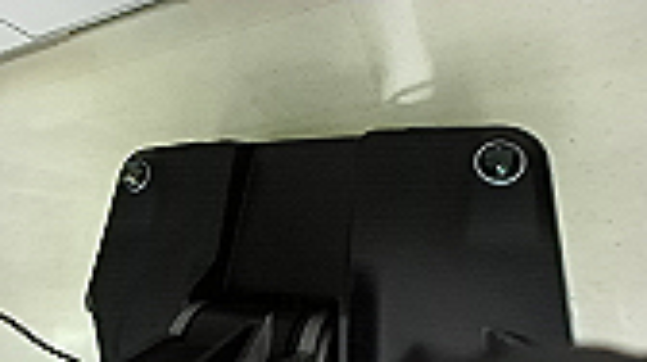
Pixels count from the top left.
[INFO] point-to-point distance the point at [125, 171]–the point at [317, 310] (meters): 0.40
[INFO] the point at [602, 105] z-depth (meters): 0.63
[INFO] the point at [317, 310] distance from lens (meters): 0.39
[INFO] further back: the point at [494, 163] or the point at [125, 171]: point at [125, 171]
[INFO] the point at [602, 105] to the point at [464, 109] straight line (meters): 0.23
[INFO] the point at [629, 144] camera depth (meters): 0.60
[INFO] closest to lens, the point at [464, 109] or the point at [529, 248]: point at [529, 248]
